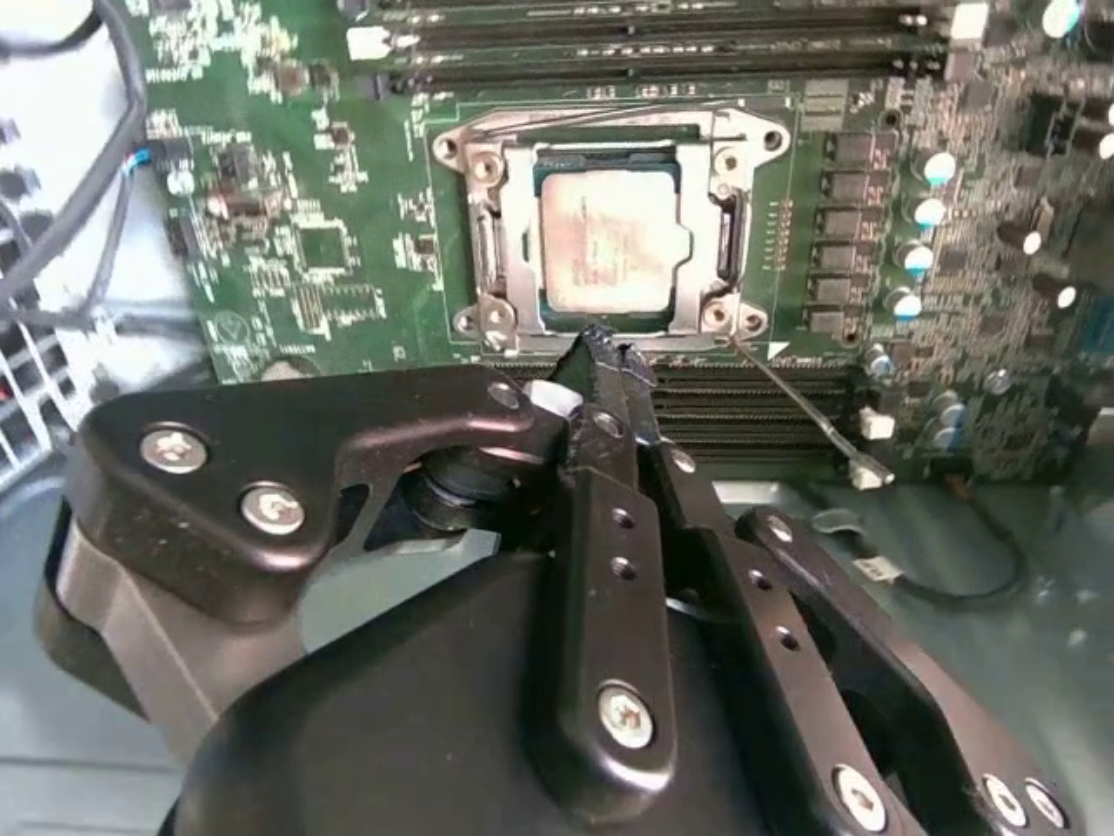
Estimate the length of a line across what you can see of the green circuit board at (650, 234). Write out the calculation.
True span ~ 27.8 cm
Edges: (167, 227), (1069, 241)
Span in the image = sqrt((1069 - 167)**2 + (241 - 227)**2) = 902 px
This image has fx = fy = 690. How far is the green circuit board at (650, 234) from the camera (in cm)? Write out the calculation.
Distance = focal length * true span / span in the image = 690 * 27.8 / 902 = 21.3 cm
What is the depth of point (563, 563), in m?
0.082
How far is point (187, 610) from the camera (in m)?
0.066
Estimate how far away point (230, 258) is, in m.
0.229
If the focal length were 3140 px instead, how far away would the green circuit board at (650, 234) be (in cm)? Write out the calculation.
Distance = focal length * true span / span in the image = 3140 * 27.8 / 902 = 96.8 cm
